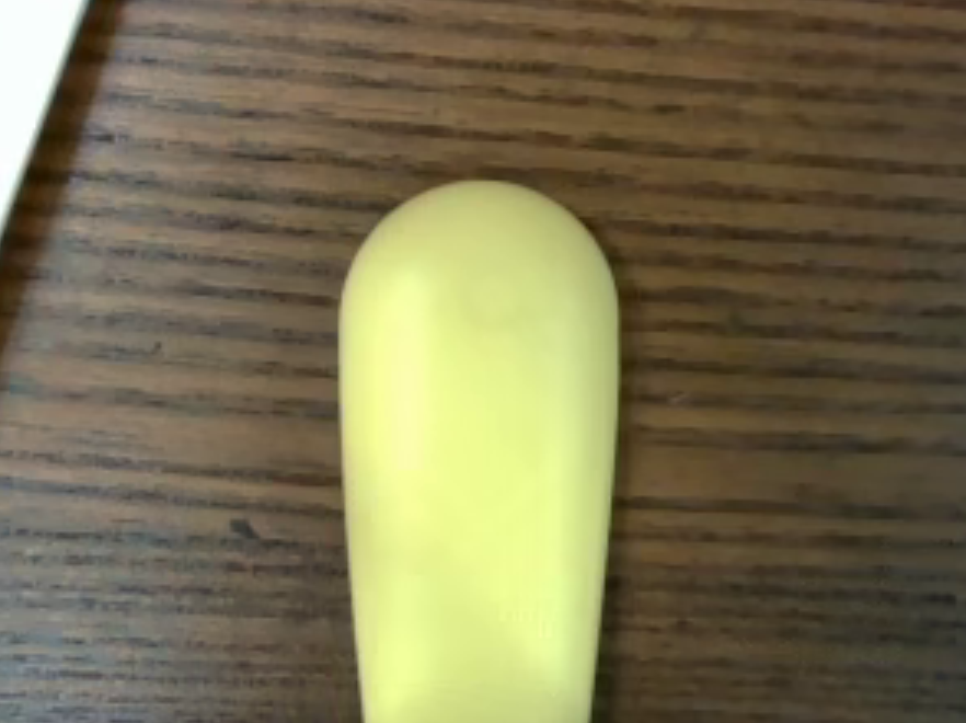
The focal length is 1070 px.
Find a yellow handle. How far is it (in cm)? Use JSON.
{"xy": [478, 353], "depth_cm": 8.2}
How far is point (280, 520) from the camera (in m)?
0.093
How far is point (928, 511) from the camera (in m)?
0.094
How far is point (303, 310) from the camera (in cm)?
8.9
